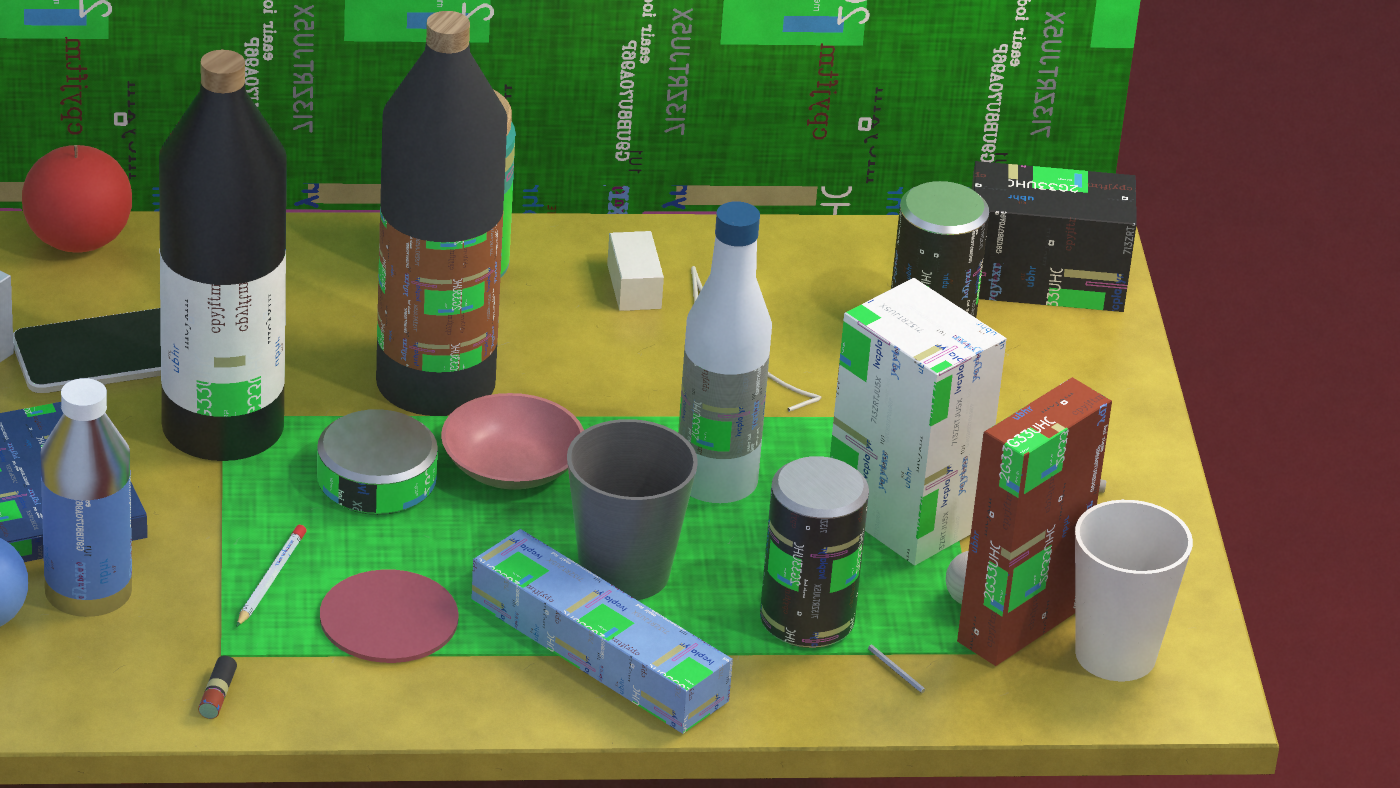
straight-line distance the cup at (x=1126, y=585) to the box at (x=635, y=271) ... 0.54 m
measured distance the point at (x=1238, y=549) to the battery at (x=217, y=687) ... 1.49 m
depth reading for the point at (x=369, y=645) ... 3.09 m
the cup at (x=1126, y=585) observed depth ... 3.06 m
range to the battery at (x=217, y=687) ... 3.04 m
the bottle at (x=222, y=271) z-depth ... 3.15 m
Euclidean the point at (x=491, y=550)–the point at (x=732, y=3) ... 0.63 m
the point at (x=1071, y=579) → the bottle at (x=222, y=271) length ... 0.63 m
